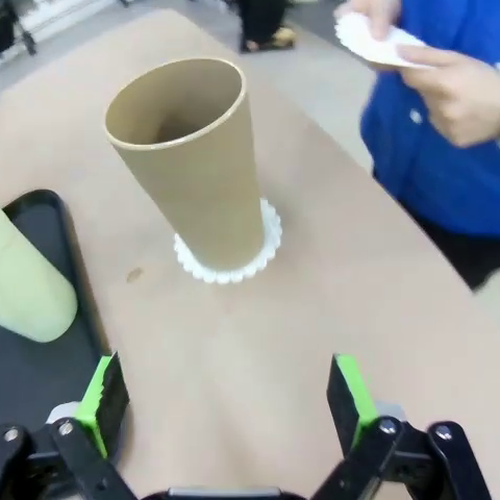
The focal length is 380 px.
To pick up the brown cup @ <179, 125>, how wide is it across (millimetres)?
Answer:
70 mm
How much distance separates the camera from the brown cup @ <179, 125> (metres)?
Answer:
0.253 m
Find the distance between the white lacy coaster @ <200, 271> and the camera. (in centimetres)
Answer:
32.1 cm
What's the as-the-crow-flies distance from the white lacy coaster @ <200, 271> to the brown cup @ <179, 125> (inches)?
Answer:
4.9 in
